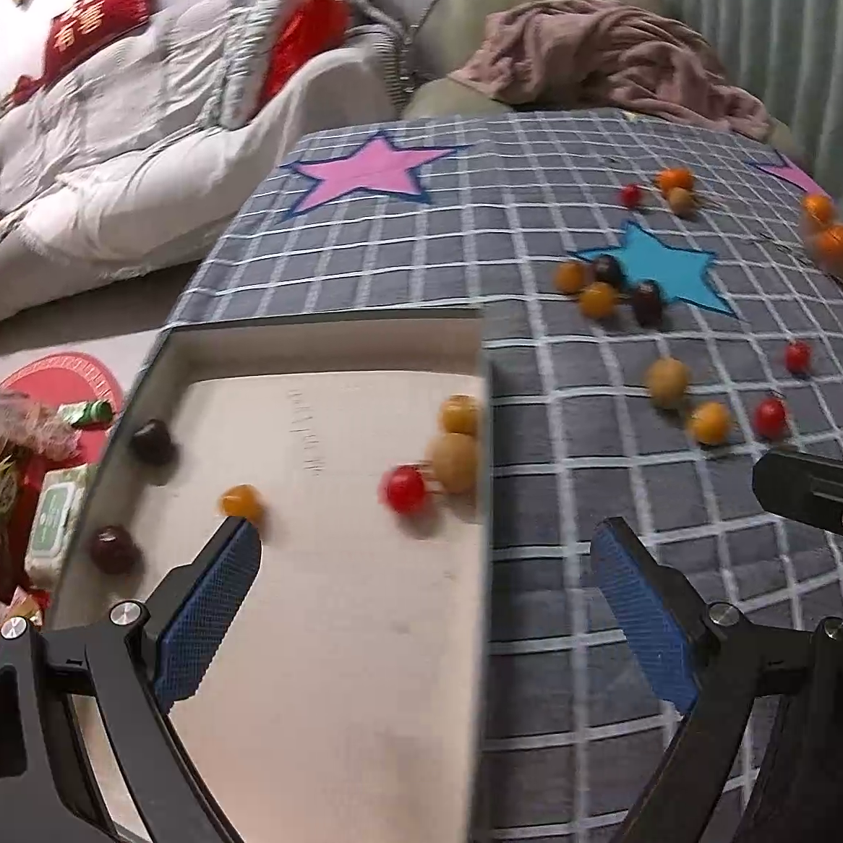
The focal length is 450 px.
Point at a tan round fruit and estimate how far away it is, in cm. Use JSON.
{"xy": [450, 452], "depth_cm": 19.6}
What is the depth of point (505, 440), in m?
0.23
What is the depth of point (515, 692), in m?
0.15
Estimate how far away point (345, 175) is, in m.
0.45
